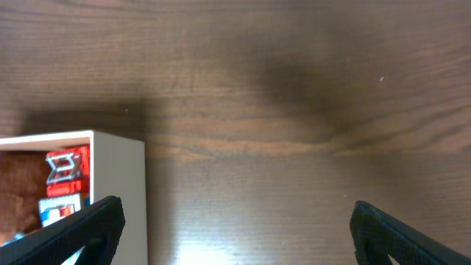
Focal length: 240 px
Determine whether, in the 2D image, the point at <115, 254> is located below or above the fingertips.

The point at <115, 254> appears below the fingertips in the 2D image.

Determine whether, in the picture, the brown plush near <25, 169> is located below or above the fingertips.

The brown plush near <25, 169> appears above the fingertips in the picture.

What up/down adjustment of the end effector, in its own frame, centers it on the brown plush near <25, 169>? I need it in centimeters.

You'd move 6.4 cm down.

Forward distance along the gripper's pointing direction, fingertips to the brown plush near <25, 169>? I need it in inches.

Roughly 5.1 in.

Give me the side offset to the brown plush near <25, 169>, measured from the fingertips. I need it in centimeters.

Estimate: 21.2 cm to the left.

